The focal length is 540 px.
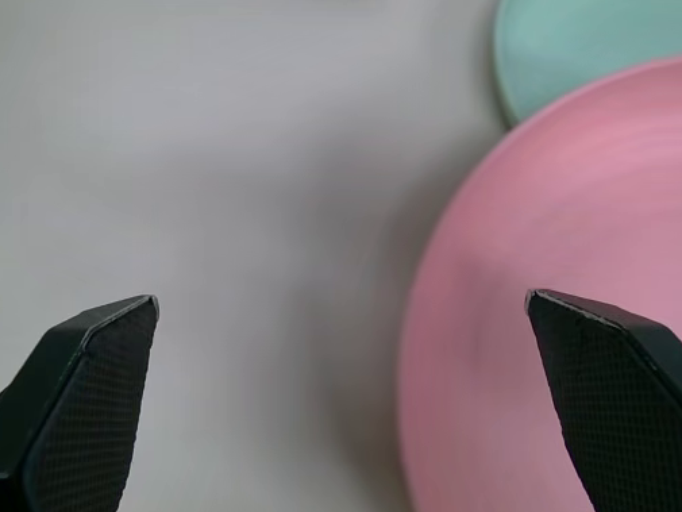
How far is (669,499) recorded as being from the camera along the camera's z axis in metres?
0.067

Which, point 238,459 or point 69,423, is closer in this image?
point 69,423

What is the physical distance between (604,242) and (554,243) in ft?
0.063

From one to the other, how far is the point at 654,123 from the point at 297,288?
0.131m

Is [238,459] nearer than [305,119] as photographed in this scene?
Yes

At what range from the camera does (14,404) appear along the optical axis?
0.194 ft

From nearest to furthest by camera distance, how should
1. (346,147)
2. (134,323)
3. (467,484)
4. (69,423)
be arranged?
(69,423), (134,323), (467,484), (346,147)

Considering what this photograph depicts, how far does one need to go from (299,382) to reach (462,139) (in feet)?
0.386

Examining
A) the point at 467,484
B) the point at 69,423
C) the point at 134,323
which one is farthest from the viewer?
the point at 467,484

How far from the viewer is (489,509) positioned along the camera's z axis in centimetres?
15.5

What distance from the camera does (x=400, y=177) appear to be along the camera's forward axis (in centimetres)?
21.1

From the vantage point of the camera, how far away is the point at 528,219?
181 mm

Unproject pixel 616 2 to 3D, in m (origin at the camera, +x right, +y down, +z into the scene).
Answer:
(0.129, -0.119, 0.260)

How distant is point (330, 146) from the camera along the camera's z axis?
216 millimetres

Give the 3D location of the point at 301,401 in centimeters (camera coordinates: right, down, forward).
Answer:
(-1.3, 4.8, 17.1)

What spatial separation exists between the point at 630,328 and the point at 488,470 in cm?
9.8

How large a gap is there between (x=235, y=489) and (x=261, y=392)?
0.030 meters

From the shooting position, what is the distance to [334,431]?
0.167 m

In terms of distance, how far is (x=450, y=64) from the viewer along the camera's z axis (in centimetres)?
23.6

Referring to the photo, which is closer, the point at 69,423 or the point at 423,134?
the point at 69,423

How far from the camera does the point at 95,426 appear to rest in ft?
0.226

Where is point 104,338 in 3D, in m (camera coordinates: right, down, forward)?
(-0.034, 0.012, 0.074)
